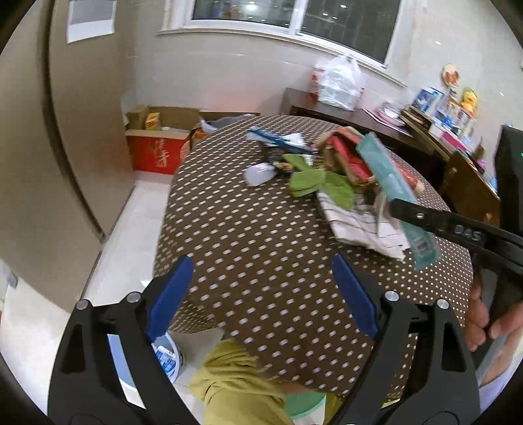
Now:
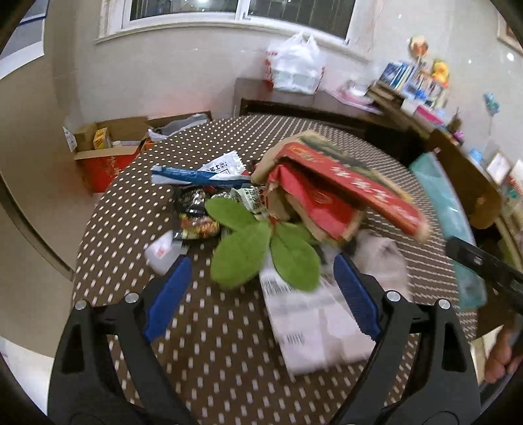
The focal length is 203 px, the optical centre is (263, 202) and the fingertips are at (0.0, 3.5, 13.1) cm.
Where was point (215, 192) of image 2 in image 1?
[289, 153]
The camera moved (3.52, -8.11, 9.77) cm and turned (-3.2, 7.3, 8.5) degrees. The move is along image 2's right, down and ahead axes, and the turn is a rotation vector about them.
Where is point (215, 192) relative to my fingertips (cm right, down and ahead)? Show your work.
Match in image 1: (289, 153)
Lens distortion: small
Without the rotation = (289, 153) rotated by (3.2, -7.3, -8.5) degrees = (255, 140)
Disparity in y = 140 - 192 = -52 px
Pixels from centre = 140 - 202 = -62 px
Depth = (focal length × move down - pixels from centre × move ahead) / disparity = (203 × (-8.11) - (-62) × 9.77) / (-52) = (-1646.33 - (-605.74)) / (-52) = -1040.59 / (-52) = 20.0 cm
Right of the camera = (x - centre x) × depth / focal length = (215 - 263) × 20.0 / 203 = -4.7 cm
Down from the camera = (y - centre y) × depth / focal length = (192 - 202) × 20.0 / 203 = -1.0 cm
From the fingertips = (right, down, depth) - fingertips = (-4.7, -1.0, 20.0) - (0.0, 3.5, 13.1) = (-4.7, -4.5, 6.9) cm
Is that point where the fingertips would close? no
